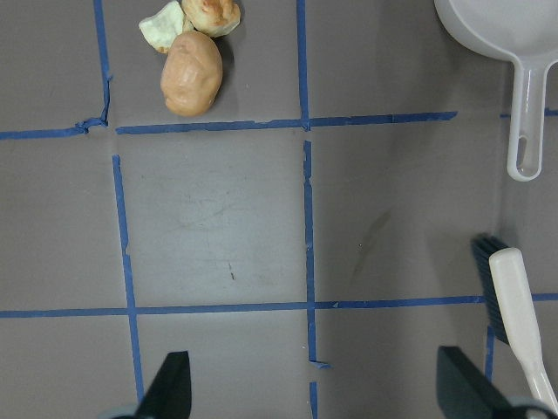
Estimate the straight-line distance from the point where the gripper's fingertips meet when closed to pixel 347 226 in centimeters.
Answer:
37.0

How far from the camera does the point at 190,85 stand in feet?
1.44

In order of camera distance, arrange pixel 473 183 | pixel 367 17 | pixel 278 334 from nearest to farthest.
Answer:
pixel 367 17
pixel 473 183
pixel 278 334

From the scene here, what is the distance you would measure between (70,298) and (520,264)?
1.868 feet

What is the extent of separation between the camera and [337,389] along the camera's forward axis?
1.852 feet

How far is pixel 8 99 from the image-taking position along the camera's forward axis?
495 mm

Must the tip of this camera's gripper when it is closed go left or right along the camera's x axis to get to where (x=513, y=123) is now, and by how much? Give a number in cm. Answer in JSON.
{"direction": "right", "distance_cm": 22.9}

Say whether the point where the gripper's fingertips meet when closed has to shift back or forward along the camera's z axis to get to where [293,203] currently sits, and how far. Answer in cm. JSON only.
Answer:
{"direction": "forward", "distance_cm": 35.6}

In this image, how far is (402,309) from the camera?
54.1 cm

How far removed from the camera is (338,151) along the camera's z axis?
503 millimetres

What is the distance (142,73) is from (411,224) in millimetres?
383

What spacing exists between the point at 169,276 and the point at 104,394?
204 millimetres

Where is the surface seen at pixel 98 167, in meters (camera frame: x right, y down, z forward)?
(-0.230, -0.055, 0.510)

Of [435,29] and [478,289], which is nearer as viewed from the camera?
[435,29]

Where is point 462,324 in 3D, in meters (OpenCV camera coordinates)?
(0.244, 0.152, 0.544)

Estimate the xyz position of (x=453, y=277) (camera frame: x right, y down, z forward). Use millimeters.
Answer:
(227, 87, 532)

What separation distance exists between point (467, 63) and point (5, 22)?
0.55 metres

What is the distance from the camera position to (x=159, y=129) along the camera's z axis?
50.2 cm

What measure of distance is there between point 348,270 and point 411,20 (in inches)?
12.34

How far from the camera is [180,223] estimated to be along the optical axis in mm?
523

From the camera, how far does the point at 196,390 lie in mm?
567

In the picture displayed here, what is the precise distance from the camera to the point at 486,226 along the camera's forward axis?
51.9 cm

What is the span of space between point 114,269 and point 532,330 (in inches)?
20.76

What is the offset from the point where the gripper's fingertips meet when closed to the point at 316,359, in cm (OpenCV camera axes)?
(3.6, 14.6, 39.6)

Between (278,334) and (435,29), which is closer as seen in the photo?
(435,29)

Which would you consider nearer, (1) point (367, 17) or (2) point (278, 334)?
(1) point (367, 17)

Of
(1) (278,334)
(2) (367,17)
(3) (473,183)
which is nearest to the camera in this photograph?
(2) (367,17)
